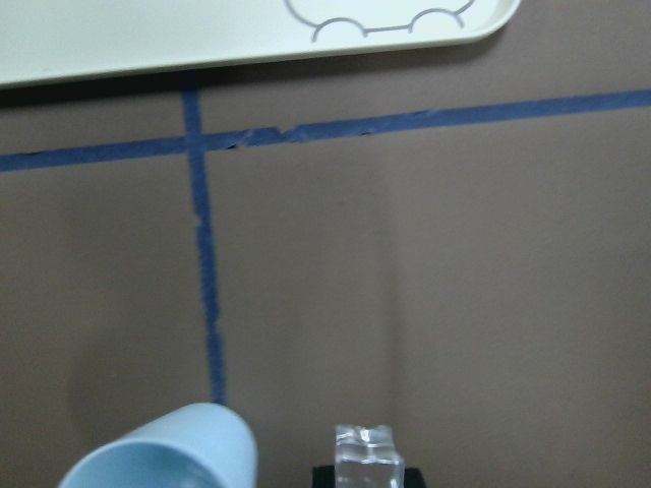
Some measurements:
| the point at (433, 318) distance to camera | 10.2 inches |
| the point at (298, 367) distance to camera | 10.3 inches |
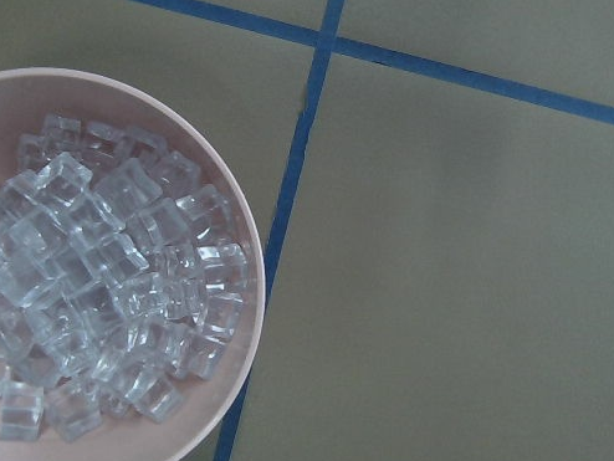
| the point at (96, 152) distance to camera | 12.3 inches |
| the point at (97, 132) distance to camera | 12.3 inches |
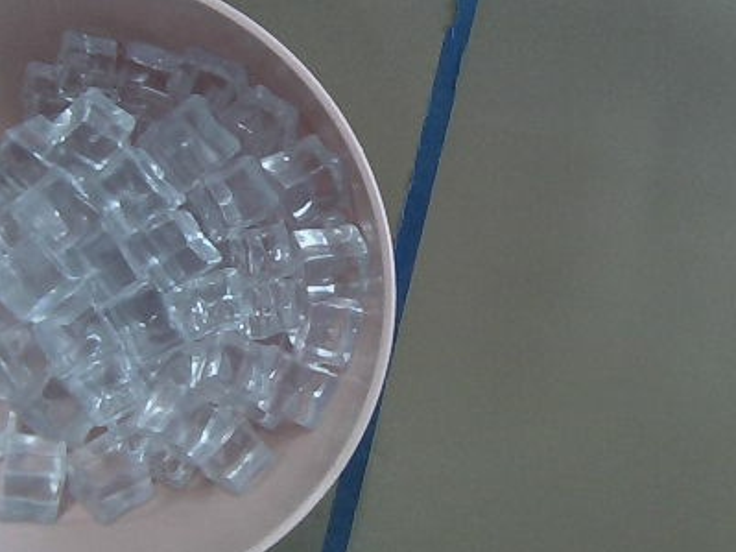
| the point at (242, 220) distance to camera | 12.1 inches |
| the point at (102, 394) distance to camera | 12.4 inches |
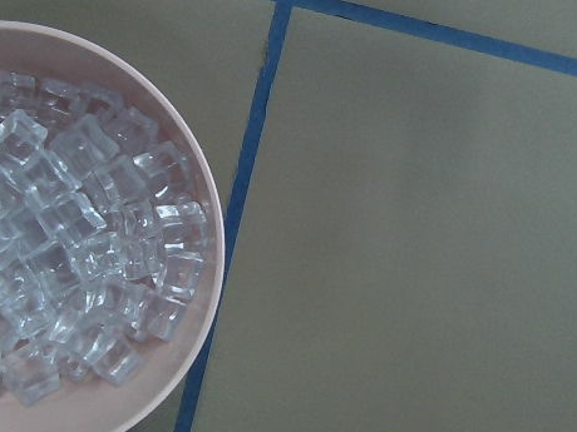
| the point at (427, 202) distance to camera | 14.4 inches |
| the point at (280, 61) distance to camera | 14.0 inches |
